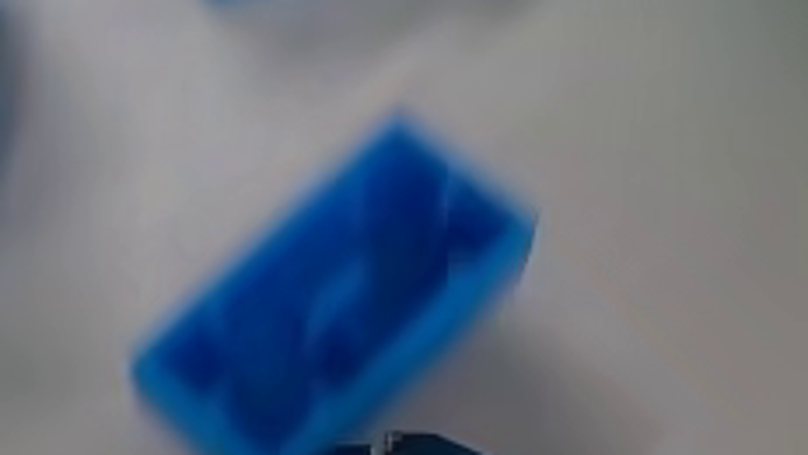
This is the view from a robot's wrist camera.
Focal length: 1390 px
<question>Give me the longest visible dimension of the small blue block.</question>
<answer>32 millimetres or so.</answer>
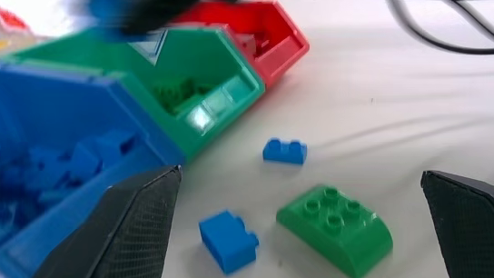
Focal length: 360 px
<question>Give me the longest visible dimension of the loose blocks.</question>
<answer>57 millimetres or so.</answer>
